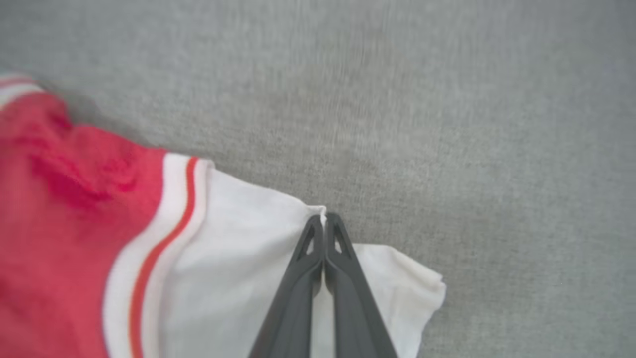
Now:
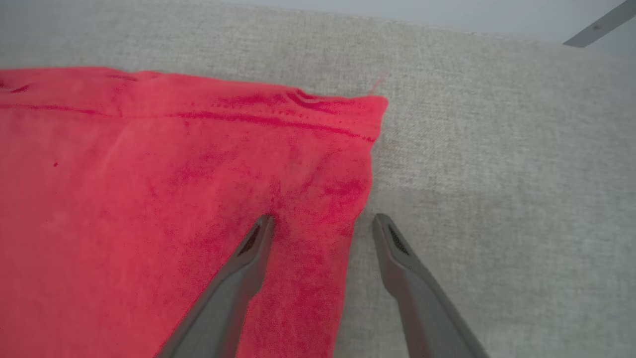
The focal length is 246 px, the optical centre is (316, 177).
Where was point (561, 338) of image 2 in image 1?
[442, 87]
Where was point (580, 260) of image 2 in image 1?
[466, 23]
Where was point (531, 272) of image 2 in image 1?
[412, 23]
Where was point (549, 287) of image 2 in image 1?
[431, 39]
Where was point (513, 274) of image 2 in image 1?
[392, 22]
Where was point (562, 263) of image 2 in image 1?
[446, 22]
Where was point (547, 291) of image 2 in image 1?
[428, 42]
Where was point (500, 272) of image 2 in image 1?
[379, 18]
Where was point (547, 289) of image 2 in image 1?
[429, 40]
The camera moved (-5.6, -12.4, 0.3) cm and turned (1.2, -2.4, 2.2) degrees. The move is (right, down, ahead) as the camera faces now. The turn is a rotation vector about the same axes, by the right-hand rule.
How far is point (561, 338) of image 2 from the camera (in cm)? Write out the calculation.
Same point in image 1: (442, 87)
Lens distortion: too large to triangulate
Depth ≈ 11.3 cm
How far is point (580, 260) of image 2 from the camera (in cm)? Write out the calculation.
Same point in image 1: (466, 23)
Lens distortion: too large to triangulate
Depth ≈ 12.0 cm
